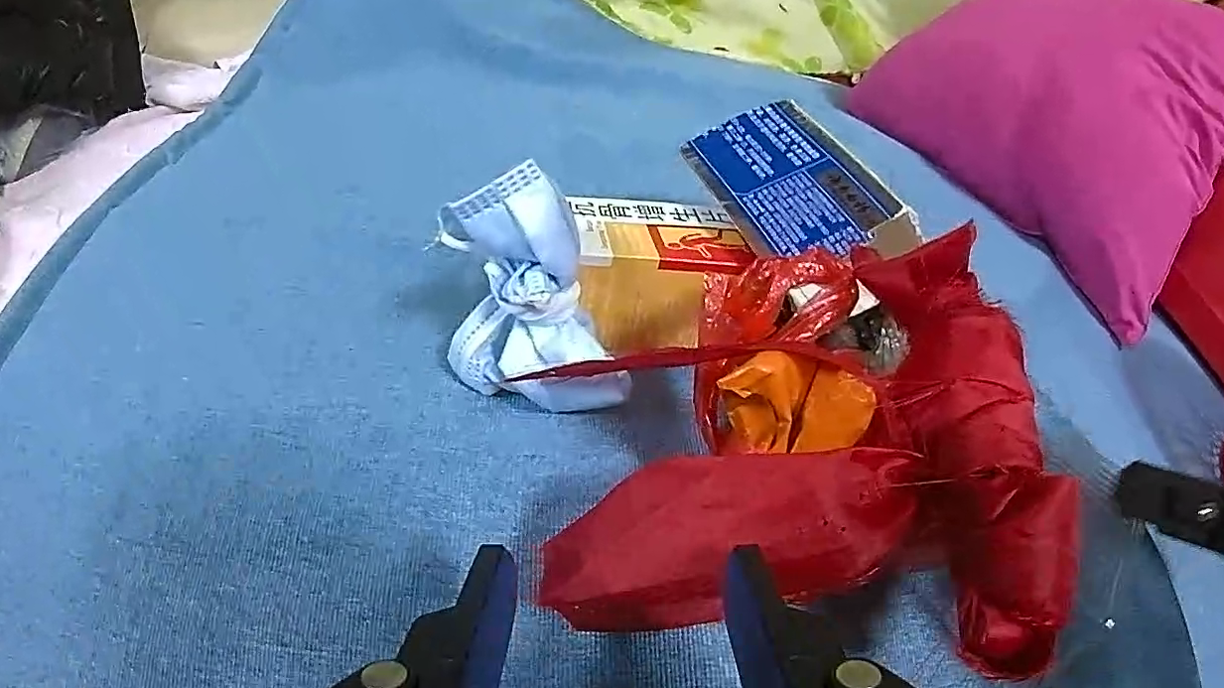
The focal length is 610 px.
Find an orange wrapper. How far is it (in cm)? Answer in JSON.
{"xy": [790, 410], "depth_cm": 13.8}
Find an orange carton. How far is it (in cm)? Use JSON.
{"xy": [646, 271], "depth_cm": 20.3}
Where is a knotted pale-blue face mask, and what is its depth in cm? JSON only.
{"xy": [527, 311], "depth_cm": 18.0}
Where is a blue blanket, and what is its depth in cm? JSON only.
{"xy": [219, 420], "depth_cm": 17.6}
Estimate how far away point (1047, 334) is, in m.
0.300
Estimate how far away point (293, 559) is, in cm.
15.1
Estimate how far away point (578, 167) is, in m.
0.332
